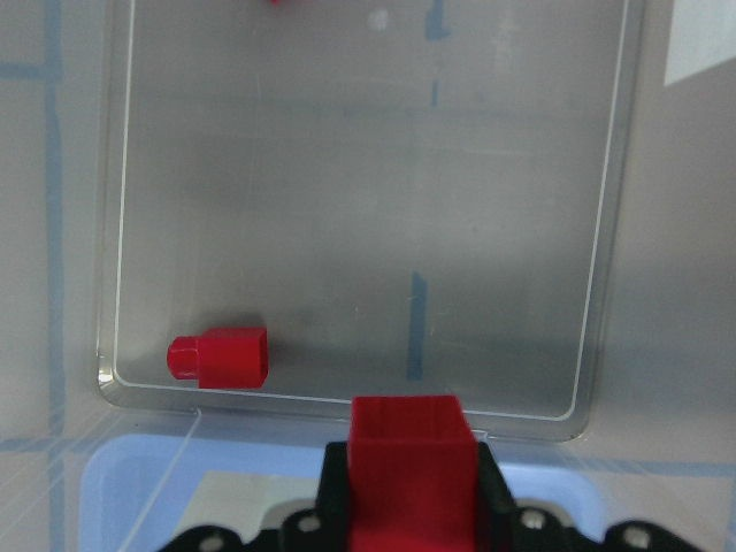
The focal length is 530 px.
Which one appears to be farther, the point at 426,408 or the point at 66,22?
the point at 66,22

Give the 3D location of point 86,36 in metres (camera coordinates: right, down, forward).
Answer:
(-0.172, -0.144, 0.319)

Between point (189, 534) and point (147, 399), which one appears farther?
point (147, 399)

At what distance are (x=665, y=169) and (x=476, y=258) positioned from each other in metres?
0.129

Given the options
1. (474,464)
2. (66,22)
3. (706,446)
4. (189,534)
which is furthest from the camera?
(706,446)

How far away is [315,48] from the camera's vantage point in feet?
1.067

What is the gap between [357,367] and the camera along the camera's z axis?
1.132 feet

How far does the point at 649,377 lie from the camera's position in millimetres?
346

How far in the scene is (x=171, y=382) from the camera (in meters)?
0.341

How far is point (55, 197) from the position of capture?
327 millimetres

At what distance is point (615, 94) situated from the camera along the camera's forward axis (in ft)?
1.095

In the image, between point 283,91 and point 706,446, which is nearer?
point 283,91

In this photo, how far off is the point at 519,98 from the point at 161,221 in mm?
236

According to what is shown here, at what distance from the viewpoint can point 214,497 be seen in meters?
0.348

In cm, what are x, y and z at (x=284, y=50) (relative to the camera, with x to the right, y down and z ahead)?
(-5.4, -13.8, 32.4)

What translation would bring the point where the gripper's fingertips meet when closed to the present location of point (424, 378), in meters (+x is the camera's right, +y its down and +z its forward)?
(0.022, 0.009, 0.187)

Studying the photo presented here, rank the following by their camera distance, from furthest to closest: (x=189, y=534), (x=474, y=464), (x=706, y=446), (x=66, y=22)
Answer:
(x=706, y=446)
(x=66, y=22)
(x=474, y=464)
(x=189, y=534)

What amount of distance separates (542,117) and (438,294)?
12.9cm

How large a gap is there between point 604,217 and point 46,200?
0.350 m

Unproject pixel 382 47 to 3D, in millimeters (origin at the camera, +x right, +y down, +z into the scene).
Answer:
(6, -140, 327)

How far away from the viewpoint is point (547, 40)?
1.080ft

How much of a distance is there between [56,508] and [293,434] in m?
0.166

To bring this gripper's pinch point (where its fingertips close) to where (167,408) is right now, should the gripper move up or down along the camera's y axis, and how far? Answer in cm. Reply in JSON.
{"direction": "down", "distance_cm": 2.8}

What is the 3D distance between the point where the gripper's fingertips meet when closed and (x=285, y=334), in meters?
0.194

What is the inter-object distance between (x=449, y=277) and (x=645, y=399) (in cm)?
15.2

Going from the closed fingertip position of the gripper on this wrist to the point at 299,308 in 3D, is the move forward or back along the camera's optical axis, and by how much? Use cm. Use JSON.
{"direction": "forward", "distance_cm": 18.0}

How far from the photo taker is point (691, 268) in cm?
33.8
